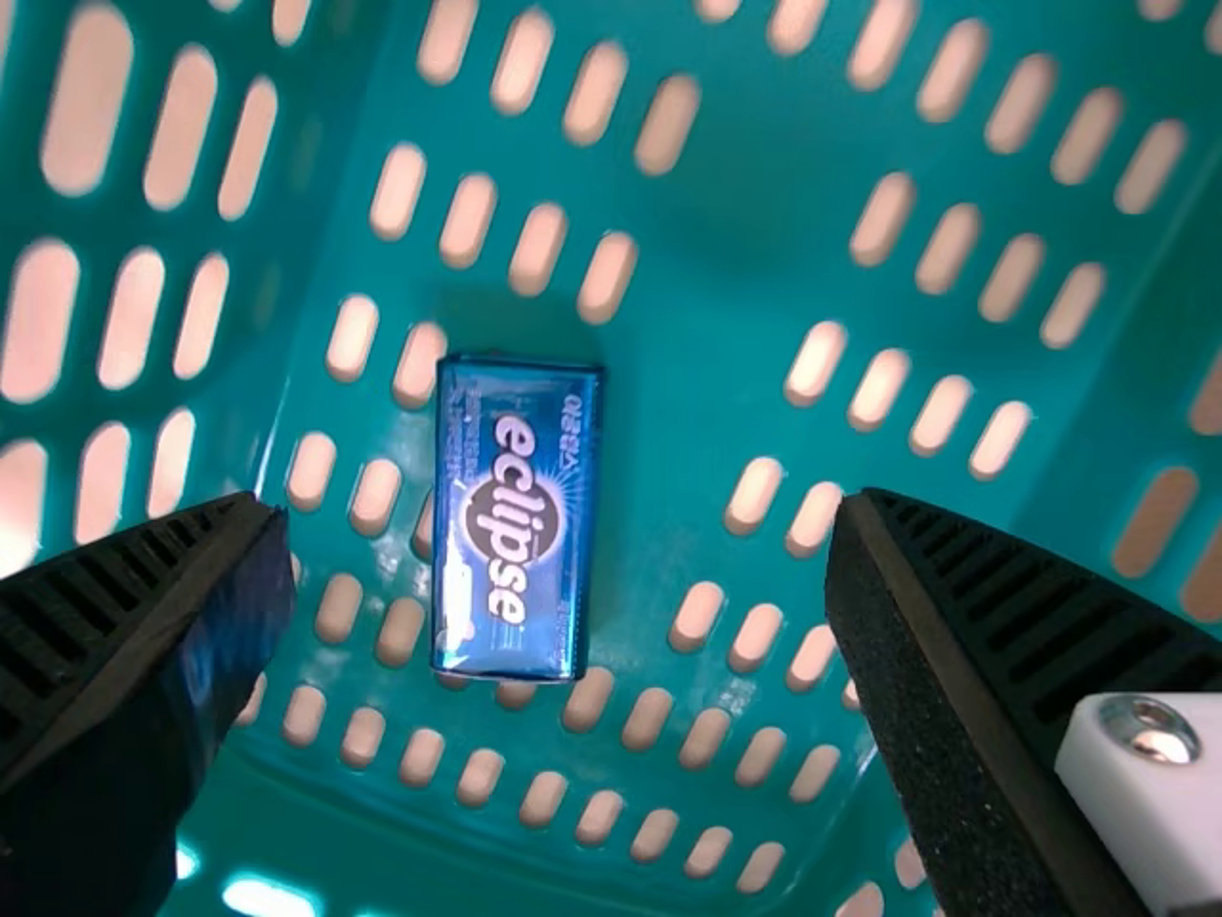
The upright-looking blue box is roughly 3.7 centimetres across.
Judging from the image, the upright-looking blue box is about 7.7 centimetres long.
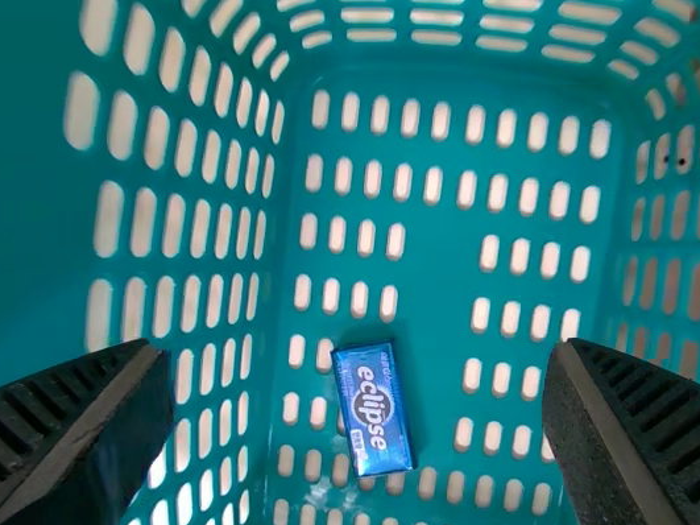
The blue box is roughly 3.5 centimetres across.
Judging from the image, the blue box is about 7.5 centimetres long.
